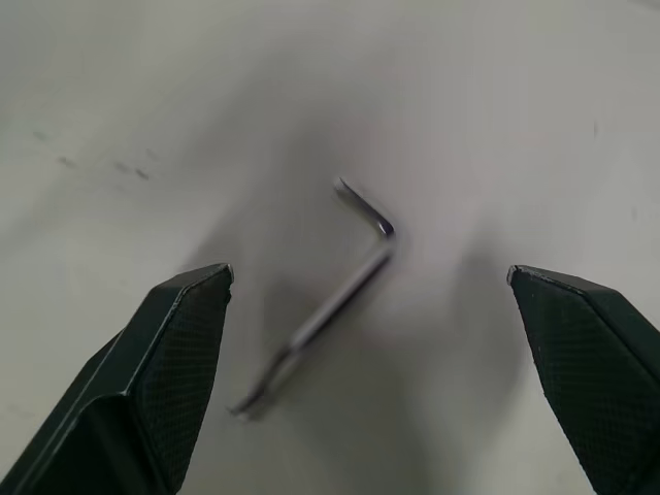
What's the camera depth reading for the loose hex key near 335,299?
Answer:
Roughly 110mm.
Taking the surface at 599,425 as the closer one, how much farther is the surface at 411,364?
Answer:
It's 39mm farther away.
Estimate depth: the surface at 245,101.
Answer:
The camera is 132mm from the surface at 245,101.
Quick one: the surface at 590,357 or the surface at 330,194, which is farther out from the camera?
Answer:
The farther one is the surface at 330,194.
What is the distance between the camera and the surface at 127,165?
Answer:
123mm.
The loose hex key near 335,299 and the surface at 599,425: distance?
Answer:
Looks like 63mm.
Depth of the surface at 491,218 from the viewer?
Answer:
Its depth is about 122mm.
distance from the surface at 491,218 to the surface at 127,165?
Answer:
Around 111mm.
